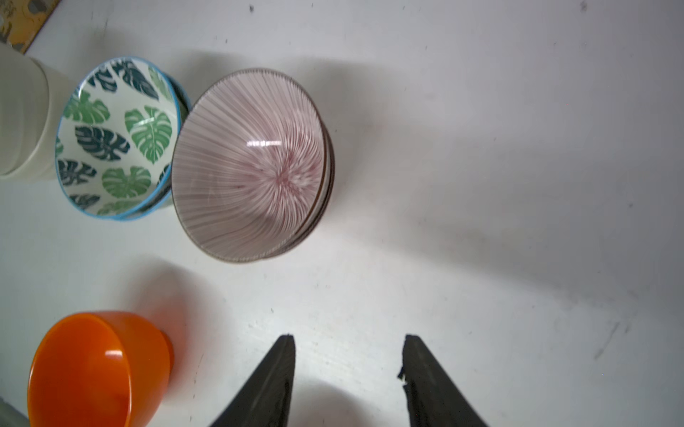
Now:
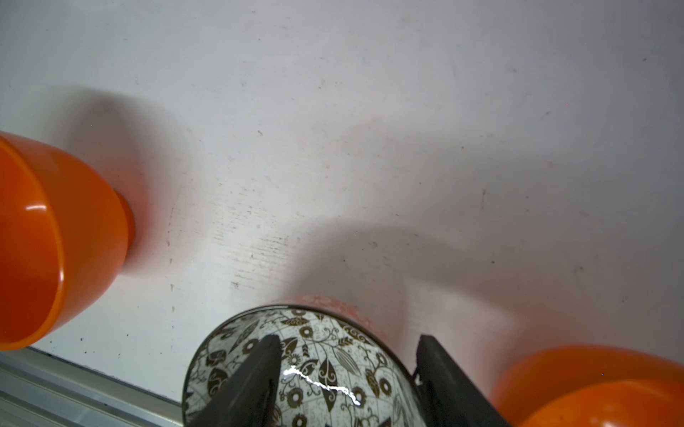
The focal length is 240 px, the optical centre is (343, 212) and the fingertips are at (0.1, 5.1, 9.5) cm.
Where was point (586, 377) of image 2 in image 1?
out of view
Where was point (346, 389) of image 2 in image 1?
out of view
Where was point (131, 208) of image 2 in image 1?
[174, 348]
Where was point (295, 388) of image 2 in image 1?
out of view
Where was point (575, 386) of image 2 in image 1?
out of view
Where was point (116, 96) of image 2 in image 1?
[178, 269]
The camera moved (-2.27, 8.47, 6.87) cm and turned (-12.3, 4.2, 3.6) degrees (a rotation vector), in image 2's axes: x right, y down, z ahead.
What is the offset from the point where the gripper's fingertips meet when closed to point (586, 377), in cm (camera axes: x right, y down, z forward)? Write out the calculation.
Match in image 1: out of view, so can't triangulate
Depth ~ 9.6 cm
Right of the camera ~ 9.8 cm
Down from the camera ~ 6.2 cm
From the fingertips = (right, down, depth) - fingertips = (9.8, 6.2, 9.6) - (0.1, 5.1, 9.5) = (9.7, 1.1, 0.1) cm
Between the fingers? no
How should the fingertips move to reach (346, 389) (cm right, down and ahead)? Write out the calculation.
Match in image 1: out of view, so can't triangulate
Depth ~ 13.3 cm
Right of the camera ~ 0.1 cm
Down from the camera ~ 9.2 cm
From the fingertips = (right, down, depth) - fingertips = (0.1, 9.2, 13.3) - (0.1, 5.1, 9.5) = (0.0, 4.1, 3.8) cm
Between the fingers? no
